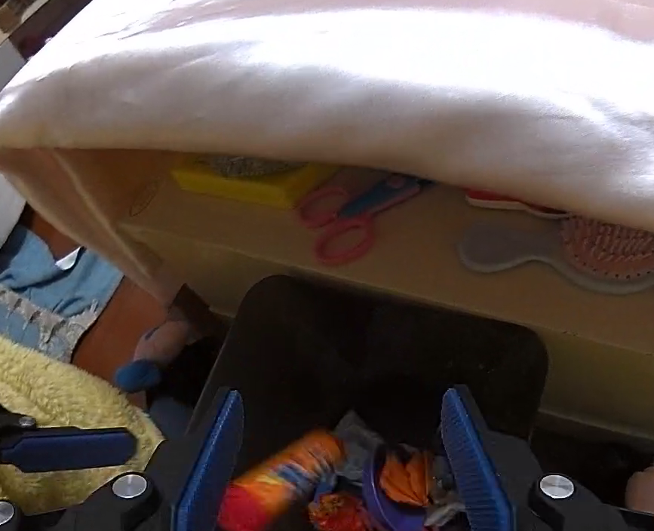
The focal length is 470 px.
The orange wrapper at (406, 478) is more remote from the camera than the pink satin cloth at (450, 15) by 24.1 centimeters.
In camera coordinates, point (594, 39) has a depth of 11.7 centimeters.
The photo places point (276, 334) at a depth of 32.6 centimeters.
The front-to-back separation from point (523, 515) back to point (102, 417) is 28.6 centimeters.
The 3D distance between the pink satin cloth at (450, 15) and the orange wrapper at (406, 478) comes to 36.9 centimeters.
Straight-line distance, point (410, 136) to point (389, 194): 16.7 centimeters.
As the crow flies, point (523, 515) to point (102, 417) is 37.6 centimeters.
